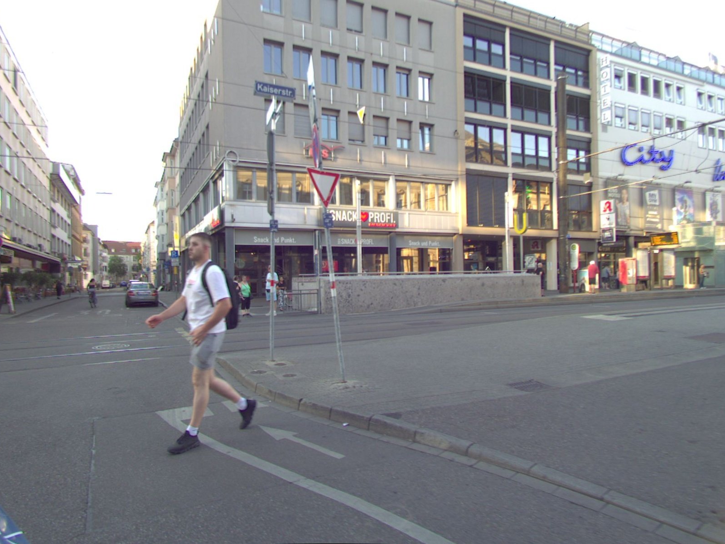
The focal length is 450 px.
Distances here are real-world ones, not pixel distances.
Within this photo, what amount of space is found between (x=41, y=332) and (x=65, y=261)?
43.4 m

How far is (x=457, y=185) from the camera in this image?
29.9 metres

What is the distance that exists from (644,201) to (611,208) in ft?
17.8

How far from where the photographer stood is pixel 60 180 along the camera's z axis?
151ft

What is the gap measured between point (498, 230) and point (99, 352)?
26727 millimetres

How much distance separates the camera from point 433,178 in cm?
2908

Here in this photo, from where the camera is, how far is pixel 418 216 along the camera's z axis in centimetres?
2841

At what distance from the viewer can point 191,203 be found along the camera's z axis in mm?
34982

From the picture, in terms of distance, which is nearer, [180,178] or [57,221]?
[180,178]

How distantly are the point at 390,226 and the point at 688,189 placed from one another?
3102 centimetres

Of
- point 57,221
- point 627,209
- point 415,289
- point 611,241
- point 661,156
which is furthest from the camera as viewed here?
point 57,221

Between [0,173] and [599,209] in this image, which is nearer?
[0,173]

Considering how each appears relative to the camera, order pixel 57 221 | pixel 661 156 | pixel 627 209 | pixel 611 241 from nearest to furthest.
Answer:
pixel 611 241, pixel 627 209, pixel 661 156, pixel 57 221

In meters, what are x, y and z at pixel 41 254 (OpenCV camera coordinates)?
(-27.72, -1.47, 37.48)

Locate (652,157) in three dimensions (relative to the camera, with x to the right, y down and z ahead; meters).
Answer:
(24.39, -9.36, 39.69)

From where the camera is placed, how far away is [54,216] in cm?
4880

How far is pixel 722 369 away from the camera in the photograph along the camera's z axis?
6423 millimetres

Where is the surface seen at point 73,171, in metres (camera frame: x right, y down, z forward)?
(-42.64, -14.41, 64.16)

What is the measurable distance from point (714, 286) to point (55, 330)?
126 feet

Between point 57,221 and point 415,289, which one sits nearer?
point 415,289

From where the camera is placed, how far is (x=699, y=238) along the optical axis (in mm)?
32800

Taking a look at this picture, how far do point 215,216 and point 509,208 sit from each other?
16913 millimetres

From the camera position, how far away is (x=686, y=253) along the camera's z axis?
111 ft
